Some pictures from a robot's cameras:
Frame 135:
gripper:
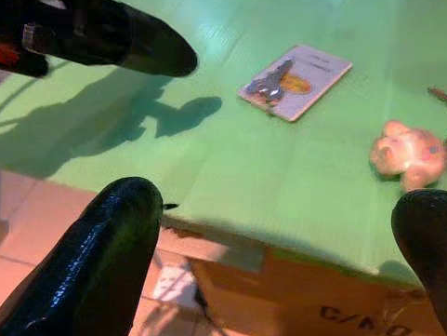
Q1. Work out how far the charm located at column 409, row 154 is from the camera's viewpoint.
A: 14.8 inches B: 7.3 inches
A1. B: 7.3 inches

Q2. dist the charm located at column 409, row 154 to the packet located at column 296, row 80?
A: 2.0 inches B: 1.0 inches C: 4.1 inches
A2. C: 4.1 inches

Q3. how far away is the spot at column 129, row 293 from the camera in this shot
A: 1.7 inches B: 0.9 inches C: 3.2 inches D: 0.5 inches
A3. C: 3.2 inches

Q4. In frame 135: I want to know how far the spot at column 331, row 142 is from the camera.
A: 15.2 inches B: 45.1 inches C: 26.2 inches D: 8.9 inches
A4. D: 8.9 inches

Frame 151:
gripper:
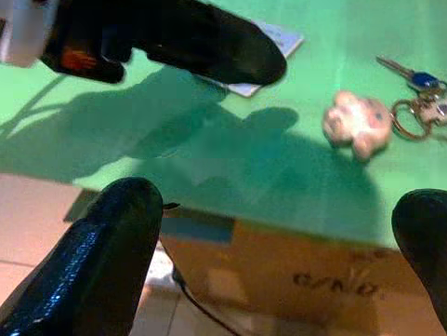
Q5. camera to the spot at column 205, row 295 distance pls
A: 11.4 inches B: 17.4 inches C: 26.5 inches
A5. C: 26.5 inches

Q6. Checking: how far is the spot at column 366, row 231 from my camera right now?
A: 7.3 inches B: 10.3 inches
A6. A: 7.3 inches

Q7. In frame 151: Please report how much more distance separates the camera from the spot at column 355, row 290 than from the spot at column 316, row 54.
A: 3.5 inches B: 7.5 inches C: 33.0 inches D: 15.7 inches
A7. B: 7.5 inches

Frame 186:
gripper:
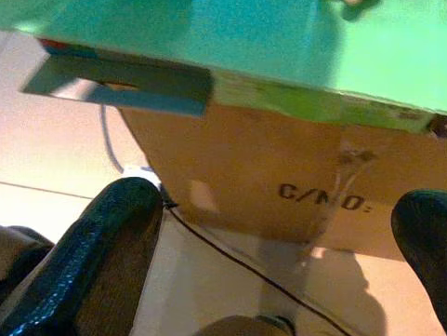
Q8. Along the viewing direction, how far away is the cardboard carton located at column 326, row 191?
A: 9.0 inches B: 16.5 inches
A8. B: 16.5 inches

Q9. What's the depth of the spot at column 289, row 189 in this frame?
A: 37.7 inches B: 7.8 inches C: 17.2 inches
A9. C: 17.2 inches

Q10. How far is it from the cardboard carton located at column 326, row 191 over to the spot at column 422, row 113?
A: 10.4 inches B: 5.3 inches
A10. A: 10.4 inches

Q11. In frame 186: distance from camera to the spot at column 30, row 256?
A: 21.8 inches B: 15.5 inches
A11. B: 15.5 inches

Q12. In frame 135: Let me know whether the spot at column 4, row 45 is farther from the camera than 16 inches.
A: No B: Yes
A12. A: No

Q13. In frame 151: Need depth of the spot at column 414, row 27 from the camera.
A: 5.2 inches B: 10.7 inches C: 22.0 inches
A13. B: 10.7 inches

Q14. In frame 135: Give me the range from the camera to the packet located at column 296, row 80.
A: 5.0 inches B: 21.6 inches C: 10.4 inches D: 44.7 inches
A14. C: 10.4 inches

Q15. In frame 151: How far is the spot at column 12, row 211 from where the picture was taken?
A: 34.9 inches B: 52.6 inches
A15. A: 34.9 inches

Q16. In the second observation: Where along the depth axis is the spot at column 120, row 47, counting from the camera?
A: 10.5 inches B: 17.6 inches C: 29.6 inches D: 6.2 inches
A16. D: 6.2 inches

